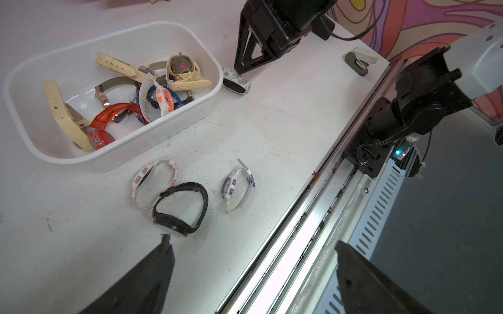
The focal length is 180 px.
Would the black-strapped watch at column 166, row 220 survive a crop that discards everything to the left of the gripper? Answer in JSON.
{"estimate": "no"}

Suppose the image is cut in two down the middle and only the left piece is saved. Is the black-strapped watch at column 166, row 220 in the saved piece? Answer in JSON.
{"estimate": "yes"}

